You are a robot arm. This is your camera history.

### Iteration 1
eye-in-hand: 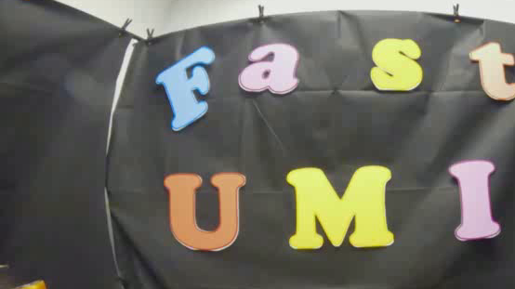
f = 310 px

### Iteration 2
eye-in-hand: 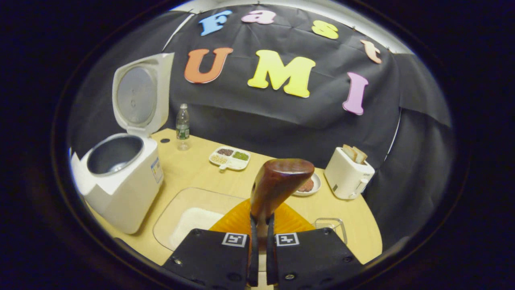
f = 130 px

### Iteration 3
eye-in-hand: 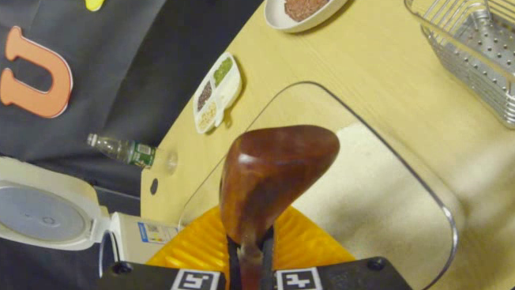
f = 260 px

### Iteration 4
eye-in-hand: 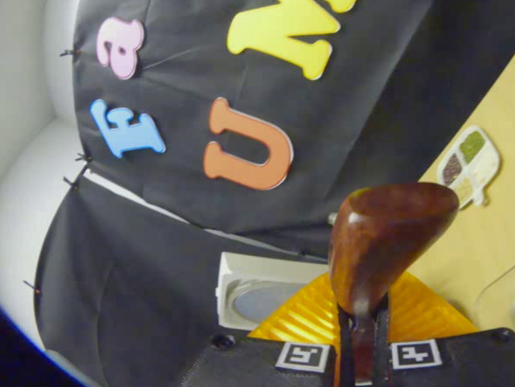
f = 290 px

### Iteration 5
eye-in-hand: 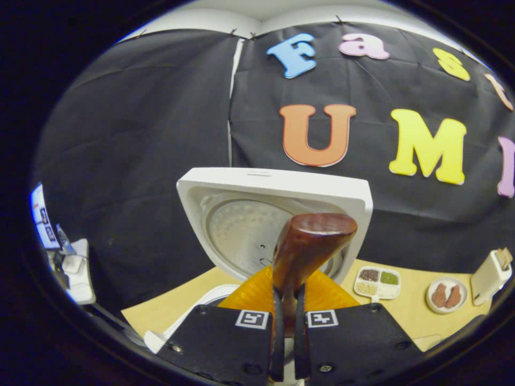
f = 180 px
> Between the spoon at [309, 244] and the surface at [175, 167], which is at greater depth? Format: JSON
{"answer": "surface at [175, 167]"}
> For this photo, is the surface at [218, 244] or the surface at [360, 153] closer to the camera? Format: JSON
{"answer": "surface at [218, 244]"}
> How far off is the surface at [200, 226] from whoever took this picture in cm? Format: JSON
{"answer_cm": 23}
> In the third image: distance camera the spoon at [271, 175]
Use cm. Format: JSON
{"answer_cm": 7}
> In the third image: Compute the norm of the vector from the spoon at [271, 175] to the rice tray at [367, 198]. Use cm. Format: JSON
{"answer_cm": 17}
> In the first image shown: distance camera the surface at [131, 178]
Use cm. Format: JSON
{"answer_cm": 109}
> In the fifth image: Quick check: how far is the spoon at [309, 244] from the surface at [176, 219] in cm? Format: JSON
{"answer_cm": 107}
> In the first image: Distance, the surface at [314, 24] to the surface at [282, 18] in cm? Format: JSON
{"answer_cm": 15}
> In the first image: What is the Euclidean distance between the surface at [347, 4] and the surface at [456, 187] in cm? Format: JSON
{"answer_cm": 114}
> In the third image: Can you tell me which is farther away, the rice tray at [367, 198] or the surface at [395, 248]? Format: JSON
{"answer": "rice tray at [367, 198]"}
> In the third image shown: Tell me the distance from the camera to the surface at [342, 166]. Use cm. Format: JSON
{"answer_cm": 24}
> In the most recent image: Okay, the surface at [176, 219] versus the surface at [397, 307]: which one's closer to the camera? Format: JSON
{"answer": "surface at [397, 307]"}
